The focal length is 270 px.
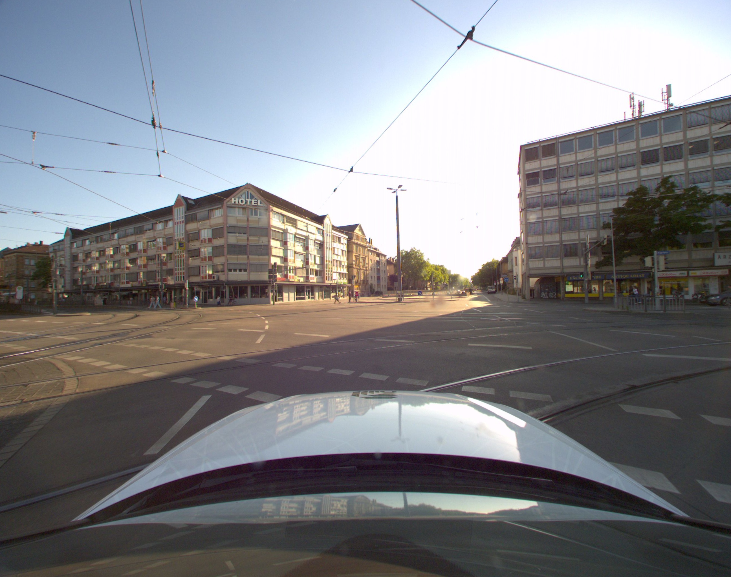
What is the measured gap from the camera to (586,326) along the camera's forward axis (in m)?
10.2

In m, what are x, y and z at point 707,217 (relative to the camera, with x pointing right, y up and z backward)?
(33.76, 6.88, -27.40)

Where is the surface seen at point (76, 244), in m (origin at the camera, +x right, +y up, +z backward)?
(-71.95, 10.14, -66.94)

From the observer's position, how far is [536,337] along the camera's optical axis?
8.10m

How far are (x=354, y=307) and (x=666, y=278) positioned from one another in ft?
108

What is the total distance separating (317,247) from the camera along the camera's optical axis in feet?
205

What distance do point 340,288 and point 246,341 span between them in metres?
59.3

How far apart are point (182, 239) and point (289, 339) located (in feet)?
165

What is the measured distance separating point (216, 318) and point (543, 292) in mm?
37920

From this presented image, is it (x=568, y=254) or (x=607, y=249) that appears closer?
(x=607, y=249)

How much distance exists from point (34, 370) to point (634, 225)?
4233 cm

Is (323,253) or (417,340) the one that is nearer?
(417,340)

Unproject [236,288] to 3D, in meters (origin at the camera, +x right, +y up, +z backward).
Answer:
(-21.73, -0.18, -44.35)

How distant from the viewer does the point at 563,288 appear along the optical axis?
107 ft

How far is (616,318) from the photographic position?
492 inches

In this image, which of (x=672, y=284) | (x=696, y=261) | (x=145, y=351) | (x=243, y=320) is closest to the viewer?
(x=145, y=351)

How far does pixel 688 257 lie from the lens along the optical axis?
91.9 feet

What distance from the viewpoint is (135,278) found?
182ft

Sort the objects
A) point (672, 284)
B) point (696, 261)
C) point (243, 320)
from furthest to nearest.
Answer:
point (672, 284), point (696, 261), point (243, 320)

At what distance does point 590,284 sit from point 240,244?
48560 millimetres

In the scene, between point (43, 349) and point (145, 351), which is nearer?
point (145, 351)

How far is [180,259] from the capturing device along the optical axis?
1888 inches

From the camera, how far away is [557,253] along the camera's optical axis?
32896 mm
